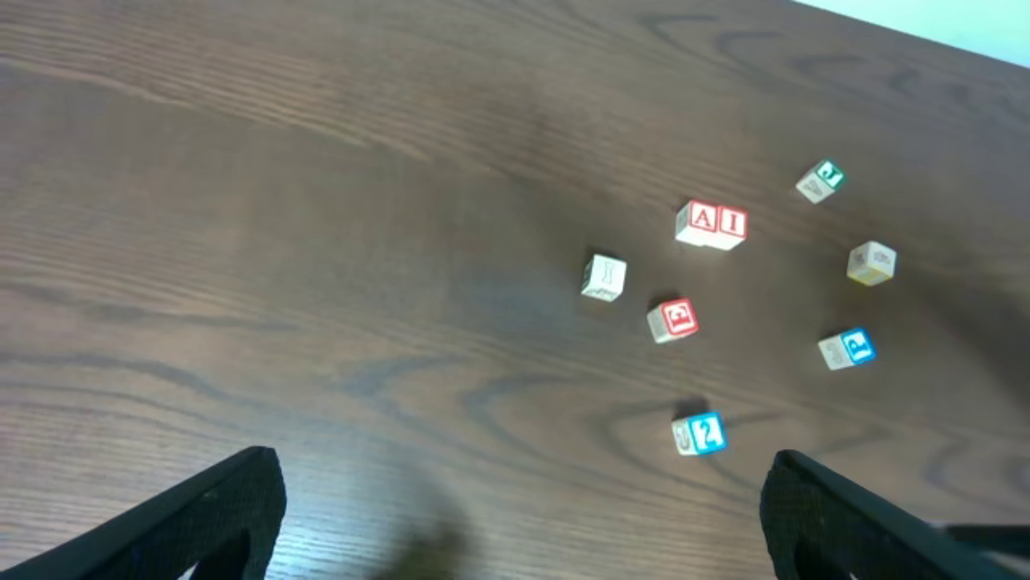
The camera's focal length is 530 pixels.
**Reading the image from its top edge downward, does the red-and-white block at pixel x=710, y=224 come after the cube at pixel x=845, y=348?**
no

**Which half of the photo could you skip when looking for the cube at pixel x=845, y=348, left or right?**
left

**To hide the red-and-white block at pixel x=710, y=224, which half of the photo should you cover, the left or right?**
right

